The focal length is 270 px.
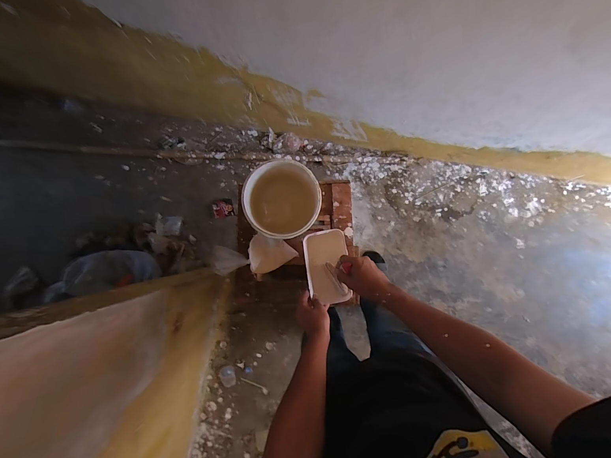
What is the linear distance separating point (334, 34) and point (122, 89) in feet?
3.263

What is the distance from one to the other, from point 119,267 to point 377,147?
4.250ft

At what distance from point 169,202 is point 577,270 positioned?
202.1cm

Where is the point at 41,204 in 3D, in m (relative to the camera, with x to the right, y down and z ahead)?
(-1.228, -0.113, 1.276)

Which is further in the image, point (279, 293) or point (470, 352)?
point (279, 293)

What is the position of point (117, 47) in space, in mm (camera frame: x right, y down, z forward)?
(-610, -589, 893)

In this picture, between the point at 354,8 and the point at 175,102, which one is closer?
the point at 354,8

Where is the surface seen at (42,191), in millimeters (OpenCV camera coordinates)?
(-1236, -177, 1288)

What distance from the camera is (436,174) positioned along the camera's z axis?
1.350 meters

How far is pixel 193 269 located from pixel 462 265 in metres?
1.286

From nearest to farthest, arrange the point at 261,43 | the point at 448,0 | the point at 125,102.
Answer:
the point at 448,0, the point at 261,43, the point at 125,102

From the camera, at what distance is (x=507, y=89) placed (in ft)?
2.520

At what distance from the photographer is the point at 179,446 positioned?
111.5 centimetres

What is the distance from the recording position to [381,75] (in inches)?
31.75

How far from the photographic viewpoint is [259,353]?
1.330 m

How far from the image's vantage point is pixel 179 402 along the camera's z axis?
3.512 feet

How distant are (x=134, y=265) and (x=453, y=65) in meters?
1.371

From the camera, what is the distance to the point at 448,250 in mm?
1348

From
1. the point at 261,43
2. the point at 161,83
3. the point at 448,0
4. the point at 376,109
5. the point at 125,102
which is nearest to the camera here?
the point at 448,0

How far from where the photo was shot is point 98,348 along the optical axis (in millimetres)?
592

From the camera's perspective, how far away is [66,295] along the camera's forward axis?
102.6 cm

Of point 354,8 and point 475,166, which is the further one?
point 475,166

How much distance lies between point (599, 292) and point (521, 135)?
926mm
